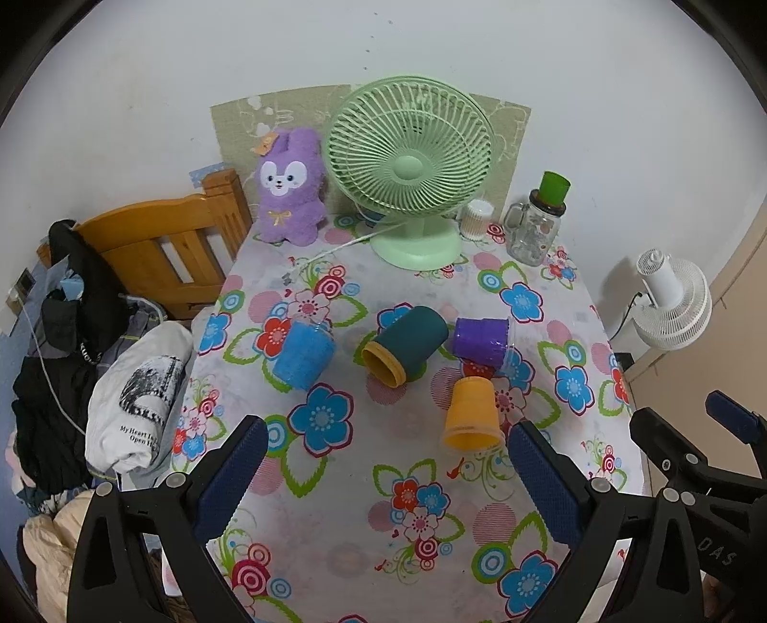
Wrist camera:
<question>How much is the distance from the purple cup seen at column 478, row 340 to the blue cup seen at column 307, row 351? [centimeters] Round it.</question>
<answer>22 centimeters</answer>
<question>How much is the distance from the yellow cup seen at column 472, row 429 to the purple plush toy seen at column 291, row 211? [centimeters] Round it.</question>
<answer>46 centimeters</answer>
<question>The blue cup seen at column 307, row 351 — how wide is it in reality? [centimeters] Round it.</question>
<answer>6 centimeters</answer>
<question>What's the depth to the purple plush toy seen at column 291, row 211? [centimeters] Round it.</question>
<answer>49 centimeters</answer>
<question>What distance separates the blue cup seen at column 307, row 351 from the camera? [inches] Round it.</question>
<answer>14 inches</answer>
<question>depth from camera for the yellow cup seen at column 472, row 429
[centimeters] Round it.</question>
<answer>29 centimeters</answer>
